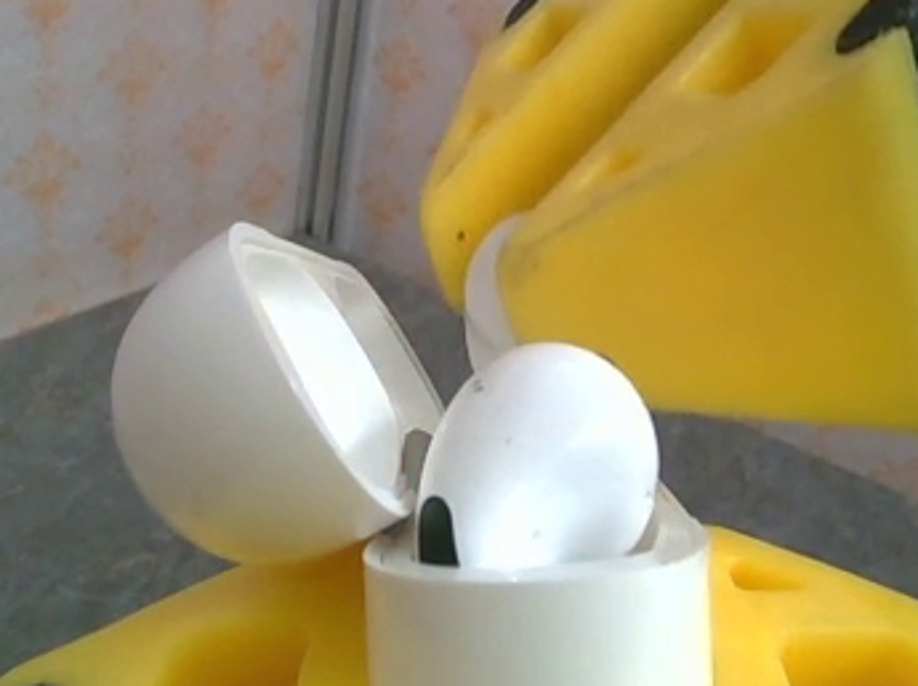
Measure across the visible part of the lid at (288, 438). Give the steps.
Real size ~ 2.1 cm
Opposite edges: (177, 270), (358, 542)
Size in pixels = sqrt((358 - 177)**2 + (542 - 270)**2) = 327 px
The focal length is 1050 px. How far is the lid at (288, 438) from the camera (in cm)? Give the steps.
Depth = focal length * real size / size in pixels = 1050 * 2.1 / 327 = 6.7 cm
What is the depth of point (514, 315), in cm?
9.4
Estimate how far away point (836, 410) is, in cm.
8.6
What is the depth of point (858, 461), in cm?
77.1
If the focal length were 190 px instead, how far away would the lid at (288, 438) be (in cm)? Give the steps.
Depth = focal length * real size / size in pixels = 190 * 2.1 / 327 = 1.2 cm
